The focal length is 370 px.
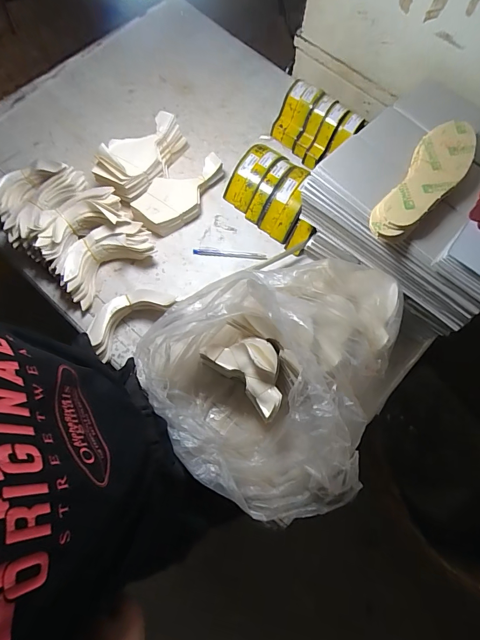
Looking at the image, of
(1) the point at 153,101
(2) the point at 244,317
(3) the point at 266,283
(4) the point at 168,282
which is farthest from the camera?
(1) the point at 153,101

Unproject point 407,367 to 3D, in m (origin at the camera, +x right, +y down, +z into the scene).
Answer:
(0.303, 0.085, 0.668)

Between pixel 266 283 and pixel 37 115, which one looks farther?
pixel 37 115

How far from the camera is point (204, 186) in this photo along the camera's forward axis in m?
0.772

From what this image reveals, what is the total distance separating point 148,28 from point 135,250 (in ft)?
2.200

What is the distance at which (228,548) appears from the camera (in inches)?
59.46

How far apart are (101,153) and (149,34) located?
49.4cm

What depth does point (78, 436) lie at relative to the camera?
1.090 ft

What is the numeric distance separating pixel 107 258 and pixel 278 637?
1512 millimetres

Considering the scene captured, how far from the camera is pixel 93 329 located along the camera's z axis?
621 millimetres

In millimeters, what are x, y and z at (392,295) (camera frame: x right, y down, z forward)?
(232, -37, 560)

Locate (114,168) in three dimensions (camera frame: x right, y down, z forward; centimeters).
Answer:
(-23.0, -27.8, 67.6)

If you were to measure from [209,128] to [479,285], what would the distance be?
663 mm

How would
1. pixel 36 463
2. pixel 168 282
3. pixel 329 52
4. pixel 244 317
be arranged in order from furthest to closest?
pixel 329 52, pixel 168 282, pixel 244 317, pixel 36 463

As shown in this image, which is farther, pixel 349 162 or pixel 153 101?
pixel 153 101

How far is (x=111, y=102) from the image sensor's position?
2.887 feet

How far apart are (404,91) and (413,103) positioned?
0.093ft

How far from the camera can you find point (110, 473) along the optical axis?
1.108 feet

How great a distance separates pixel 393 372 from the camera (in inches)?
25.93

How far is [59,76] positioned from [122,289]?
1.951 feet

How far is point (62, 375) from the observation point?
1.154 ft

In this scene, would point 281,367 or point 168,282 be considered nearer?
point 281,367

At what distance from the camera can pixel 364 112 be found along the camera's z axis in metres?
0.827
